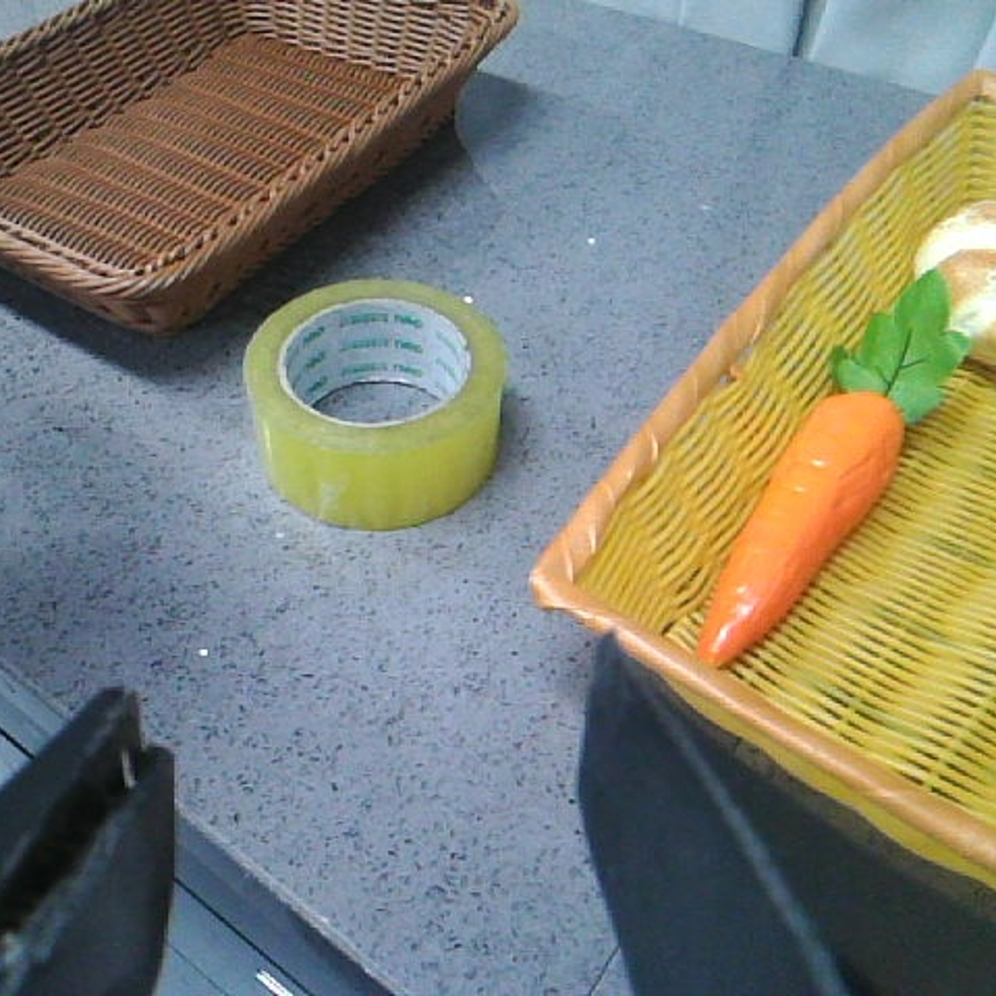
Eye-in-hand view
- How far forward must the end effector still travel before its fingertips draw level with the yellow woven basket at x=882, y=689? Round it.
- 9 in
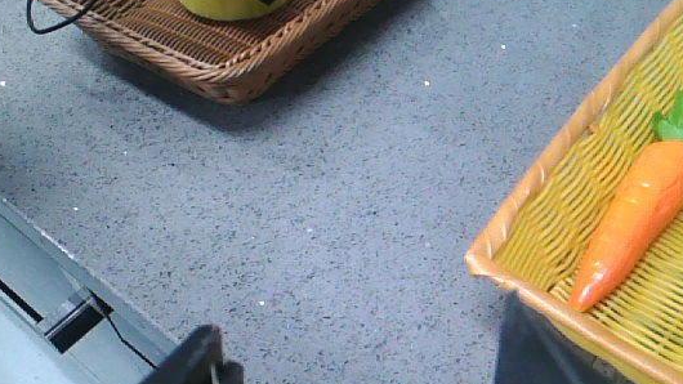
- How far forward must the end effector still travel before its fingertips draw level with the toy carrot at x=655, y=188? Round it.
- 10 in
